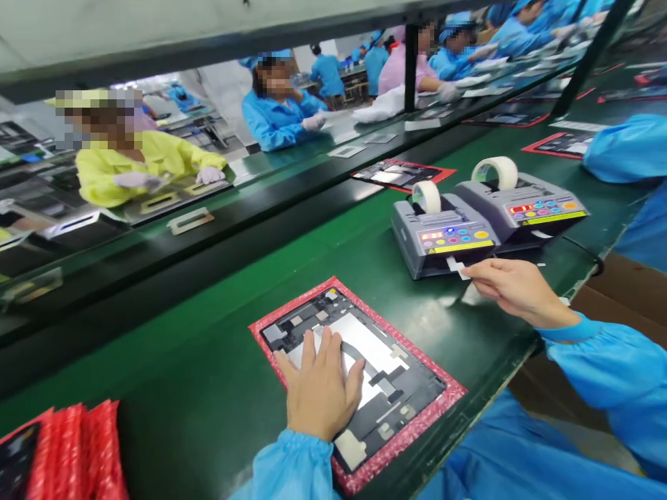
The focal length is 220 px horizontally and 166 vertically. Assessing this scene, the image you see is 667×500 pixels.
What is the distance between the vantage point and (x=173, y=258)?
61.1 cm

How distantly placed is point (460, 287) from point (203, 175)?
1066 mm

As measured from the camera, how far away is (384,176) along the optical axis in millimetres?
701

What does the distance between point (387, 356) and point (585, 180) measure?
2.282 feet

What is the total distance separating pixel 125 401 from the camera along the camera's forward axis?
1.174 feet

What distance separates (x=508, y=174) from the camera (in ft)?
1.118

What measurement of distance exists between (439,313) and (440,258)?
0.125 meters

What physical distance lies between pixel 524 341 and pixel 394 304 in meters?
0.185

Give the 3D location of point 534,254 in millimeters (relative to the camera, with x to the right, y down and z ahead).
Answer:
(363, 10, 370)

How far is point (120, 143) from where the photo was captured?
0.834 meters

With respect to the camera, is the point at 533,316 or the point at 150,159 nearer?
the point at 533,316

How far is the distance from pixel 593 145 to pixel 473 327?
669 mm

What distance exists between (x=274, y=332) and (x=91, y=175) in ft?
4.051

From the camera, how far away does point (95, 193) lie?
2.990 feet

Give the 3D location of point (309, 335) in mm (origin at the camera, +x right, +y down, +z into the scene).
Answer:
(-37, 181, 349)

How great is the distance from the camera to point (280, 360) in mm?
324

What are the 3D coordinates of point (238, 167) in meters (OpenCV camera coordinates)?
(-1.933, -2.245, 4.631)

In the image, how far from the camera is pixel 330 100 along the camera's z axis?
373.9 centimetres

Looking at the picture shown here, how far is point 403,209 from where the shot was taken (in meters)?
0.366
